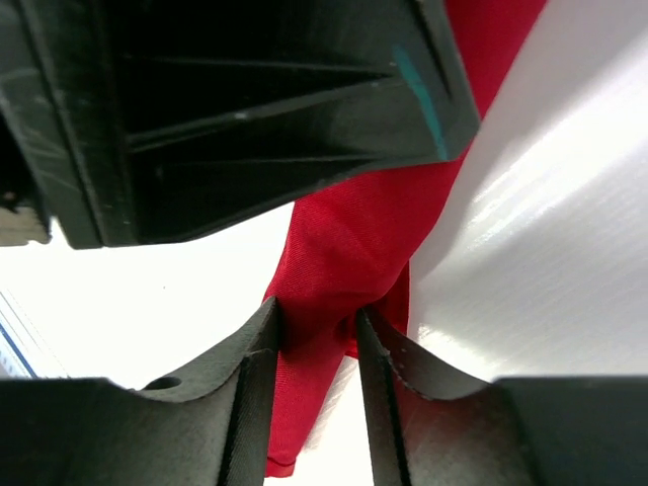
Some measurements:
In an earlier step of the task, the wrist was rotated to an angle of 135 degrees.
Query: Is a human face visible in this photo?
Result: No, there is no human face visible in this photo.
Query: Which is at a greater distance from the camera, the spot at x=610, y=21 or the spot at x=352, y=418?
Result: spot at x=352, y=418
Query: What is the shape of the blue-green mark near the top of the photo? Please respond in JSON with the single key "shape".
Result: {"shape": "curved stripe"}
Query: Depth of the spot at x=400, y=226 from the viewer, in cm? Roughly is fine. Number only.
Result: 11
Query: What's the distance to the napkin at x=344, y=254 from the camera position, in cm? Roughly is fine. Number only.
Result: 12
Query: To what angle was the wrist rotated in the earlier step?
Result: The wrist was rotated to an angle of 135 degrees.
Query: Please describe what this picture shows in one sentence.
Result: The picture shows a piece of red fabric pinched between two dark gripper jaws over a white surface, with a large black object partly covering the view from above.
